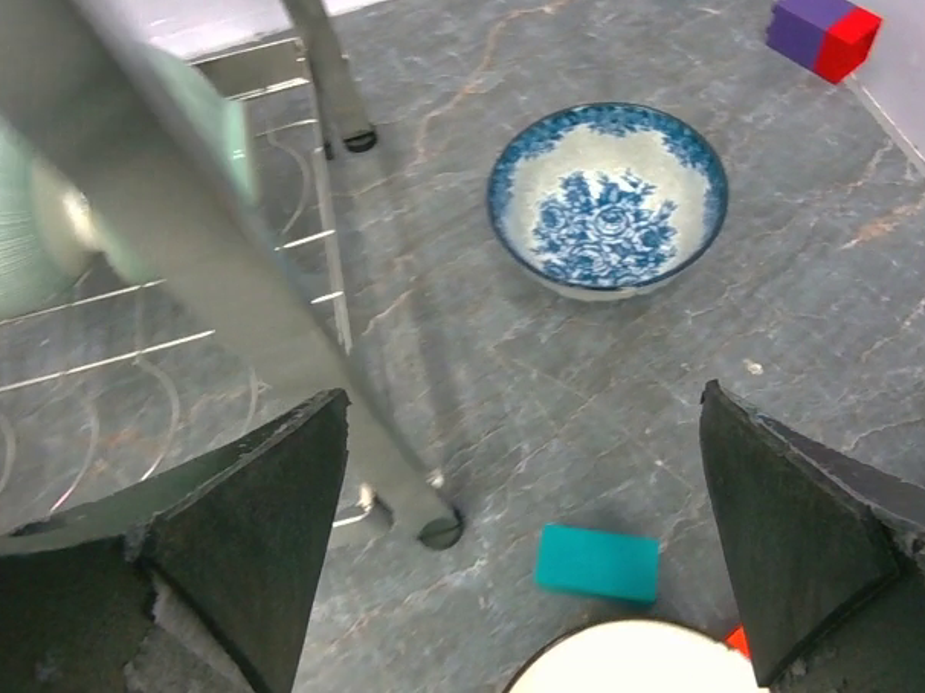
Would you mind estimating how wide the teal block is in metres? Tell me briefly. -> Looks like 0.025 meters.
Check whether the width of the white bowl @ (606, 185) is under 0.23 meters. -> Yep.
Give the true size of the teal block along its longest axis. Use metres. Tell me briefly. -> 0.049 meters or so.
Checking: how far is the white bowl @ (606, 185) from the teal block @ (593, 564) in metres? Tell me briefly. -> Somewhere around 0.208 meters.
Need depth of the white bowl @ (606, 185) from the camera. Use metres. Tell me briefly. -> Roughly 0.378 meters.
